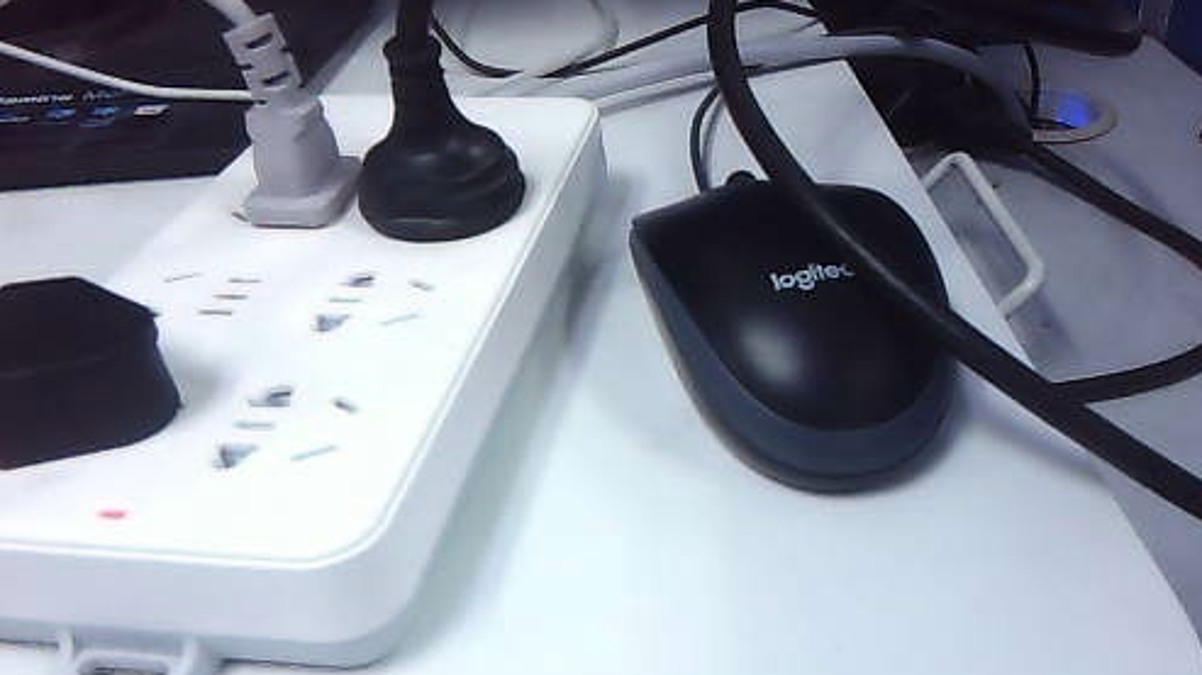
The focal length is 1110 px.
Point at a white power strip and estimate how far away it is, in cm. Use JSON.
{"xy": [249, 420], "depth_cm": 19.5}
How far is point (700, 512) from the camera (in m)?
0.215
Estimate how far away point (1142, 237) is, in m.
0.409
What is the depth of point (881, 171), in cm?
32.8
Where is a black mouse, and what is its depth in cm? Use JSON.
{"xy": [798, 322], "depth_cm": 21.3}
